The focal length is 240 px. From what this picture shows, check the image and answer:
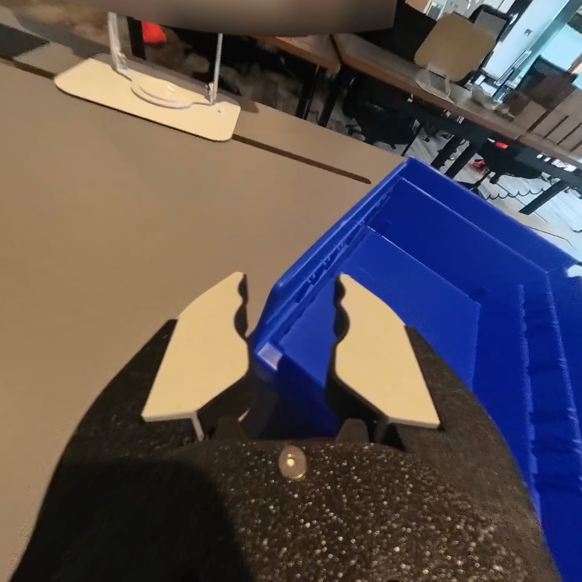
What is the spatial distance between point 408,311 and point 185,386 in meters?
0.274

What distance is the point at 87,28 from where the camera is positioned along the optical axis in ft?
7.156

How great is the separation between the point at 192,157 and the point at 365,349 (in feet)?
1.151

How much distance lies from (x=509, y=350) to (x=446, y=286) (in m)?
0.110

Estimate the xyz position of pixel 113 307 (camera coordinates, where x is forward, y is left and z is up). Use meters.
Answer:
(0.190, 0.138, -0.013)

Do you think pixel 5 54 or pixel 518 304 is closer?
pixel 518 304

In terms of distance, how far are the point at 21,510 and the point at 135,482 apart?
0.150 meters

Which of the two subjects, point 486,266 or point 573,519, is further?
point 486,266

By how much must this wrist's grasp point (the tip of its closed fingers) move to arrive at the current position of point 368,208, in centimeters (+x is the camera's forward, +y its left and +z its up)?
(7.3, -6.9, 6.3)

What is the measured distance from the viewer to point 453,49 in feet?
4.307

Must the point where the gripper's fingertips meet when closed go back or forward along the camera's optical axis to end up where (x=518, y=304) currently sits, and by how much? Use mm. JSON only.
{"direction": "forward", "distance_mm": 137}

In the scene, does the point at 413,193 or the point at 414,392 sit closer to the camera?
the point at 414,392

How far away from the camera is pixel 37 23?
39.3 centimetres

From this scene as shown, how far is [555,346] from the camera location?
0.696ft

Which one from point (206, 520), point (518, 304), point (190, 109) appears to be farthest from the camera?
point (190, 109)

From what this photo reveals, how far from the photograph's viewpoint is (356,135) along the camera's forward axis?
8.384ft

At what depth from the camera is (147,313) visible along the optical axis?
19.5cm

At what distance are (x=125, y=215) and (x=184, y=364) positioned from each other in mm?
234

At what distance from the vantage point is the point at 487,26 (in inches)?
65.31

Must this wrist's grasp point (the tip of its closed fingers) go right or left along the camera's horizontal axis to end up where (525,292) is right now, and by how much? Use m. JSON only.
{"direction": "right", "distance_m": 0.276}

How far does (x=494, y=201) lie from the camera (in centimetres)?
253.5

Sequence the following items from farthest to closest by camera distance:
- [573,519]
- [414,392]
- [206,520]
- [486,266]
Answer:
1. [486,266]
2. [573,519]
3. [414,392]
4. [206,520]

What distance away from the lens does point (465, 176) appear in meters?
2.863

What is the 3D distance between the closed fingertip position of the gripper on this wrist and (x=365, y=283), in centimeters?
16.9

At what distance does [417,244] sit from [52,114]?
480mm

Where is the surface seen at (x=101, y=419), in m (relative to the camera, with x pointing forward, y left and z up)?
(0.059, 0.046, -0.031)

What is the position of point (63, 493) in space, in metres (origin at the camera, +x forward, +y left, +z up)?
(0.047, 0.044, -0.039)
